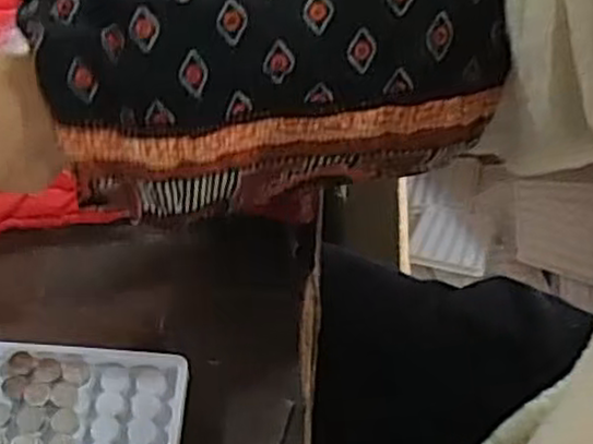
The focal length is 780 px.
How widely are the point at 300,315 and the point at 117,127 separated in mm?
130

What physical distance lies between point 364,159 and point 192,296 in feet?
0.330

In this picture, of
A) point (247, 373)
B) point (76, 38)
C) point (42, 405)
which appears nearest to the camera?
point (76, 38)

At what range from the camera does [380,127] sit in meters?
0.322

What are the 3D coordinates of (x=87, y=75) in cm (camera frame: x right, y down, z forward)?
(-7.4, -5.2, 27.7)

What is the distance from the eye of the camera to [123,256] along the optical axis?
1.232 feet

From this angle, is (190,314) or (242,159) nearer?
(242,159)

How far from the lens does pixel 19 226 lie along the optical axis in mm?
382

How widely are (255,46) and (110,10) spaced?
54mm

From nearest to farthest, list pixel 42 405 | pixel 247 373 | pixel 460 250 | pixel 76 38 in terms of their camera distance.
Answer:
pixel 76 38
pixel 42 405
pixel 247 373
pixel 460 250

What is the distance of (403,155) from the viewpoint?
1.117 ft

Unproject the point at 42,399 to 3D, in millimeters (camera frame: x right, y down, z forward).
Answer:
(-107, 75, 313)

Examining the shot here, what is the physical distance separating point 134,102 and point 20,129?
4.4 centimetres

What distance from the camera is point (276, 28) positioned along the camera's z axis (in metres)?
0.299

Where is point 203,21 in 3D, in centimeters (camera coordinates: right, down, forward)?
(-3.4, -7.2, 29.0)

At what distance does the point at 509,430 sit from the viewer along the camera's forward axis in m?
0.453

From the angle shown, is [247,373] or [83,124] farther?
[247,373]

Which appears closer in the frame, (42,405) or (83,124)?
(83,124)

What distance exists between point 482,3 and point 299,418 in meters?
0.177

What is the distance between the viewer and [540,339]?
54.5 centimetres

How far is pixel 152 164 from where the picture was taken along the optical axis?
297mm

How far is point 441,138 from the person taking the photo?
1.112ft
